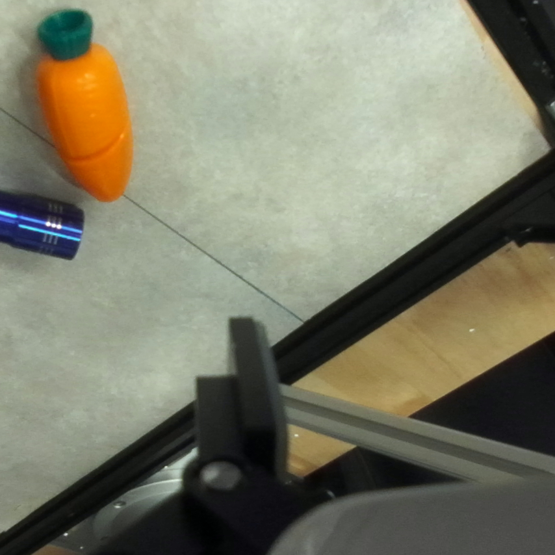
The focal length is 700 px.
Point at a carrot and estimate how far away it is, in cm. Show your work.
Position in the image: (86, 116)
Edge pixels: (61, 11), (108, 202)
Size in the image = √((108 - 61)² + (202 - 11)²) = 197 px
Actual size ≈ 7.9 cm
Distance from the camera = focal length × actual size / size in the image = 700 × 7.9 / 197 = 28.1 cm
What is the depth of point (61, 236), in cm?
32.2
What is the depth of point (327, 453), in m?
0.556
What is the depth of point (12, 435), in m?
0.465
